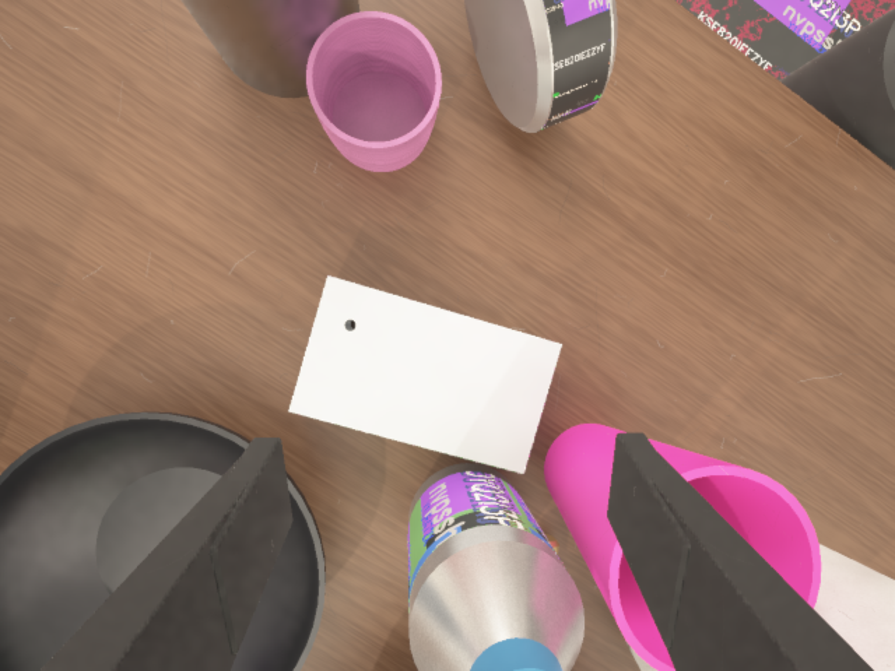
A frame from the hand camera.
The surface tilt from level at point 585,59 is 49 degrees.
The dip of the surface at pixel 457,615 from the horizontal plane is 55 degrees.
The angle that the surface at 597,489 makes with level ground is 85 degrees.
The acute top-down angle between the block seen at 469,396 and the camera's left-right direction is 16 degrees.
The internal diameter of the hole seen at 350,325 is 0.2 inches.
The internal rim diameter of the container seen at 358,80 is 2.1 inches.
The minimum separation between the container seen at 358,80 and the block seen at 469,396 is 2.2 inches.
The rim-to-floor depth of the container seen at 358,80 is 1.7 inches.
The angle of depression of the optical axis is 85 degrees.
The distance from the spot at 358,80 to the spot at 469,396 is 6.7 inches.
